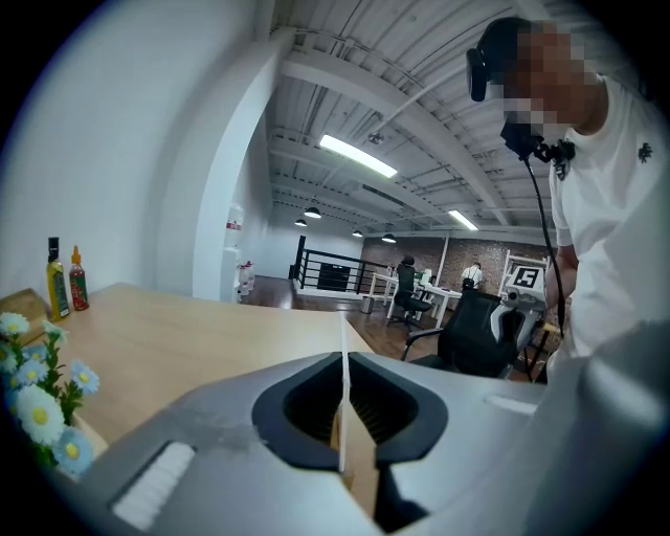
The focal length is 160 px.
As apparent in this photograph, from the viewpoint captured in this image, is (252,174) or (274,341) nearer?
(274,341)

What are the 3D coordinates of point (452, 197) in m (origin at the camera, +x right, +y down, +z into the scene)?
(2.436, -1.588, 2.742)

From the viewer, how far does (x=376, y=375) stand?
0.070 meters

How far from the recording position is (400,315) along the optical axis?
2.869 m

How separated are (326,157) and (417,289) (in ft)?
9.682

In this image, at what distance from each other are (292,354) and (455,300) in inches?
182.78

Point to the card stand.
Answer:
[357, 456]

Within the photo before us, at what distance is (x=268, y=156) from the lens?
8.291ft

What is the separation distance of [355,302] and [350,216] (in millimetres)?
2519

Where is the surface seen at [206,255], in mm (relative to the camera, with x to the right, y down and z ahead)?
(-808, -99, 811)

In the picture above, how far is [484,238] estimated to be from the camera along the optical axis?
3.116m

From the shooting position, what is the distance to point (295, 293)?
306.7 centimetres

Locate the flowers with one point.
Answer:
(28, 392)

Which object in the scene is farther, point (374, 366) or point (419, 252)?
point (419, 252)

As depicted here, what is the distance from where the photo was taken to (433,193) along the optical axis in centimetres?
287.9

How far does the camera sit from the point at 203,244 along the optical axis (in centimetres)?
74.9

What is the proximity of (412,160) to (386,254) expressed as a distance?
126.96 inches

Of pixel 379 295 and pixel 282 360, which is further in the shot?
pixel 379 295

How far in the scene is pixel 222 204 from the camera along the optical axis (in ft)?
2.928
